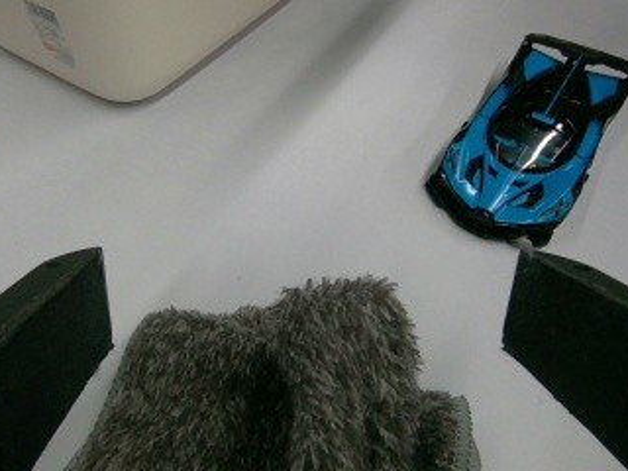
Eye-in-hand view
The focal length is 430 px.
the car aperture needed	0.064 meters
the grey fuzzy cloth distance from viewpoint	0.131 meters
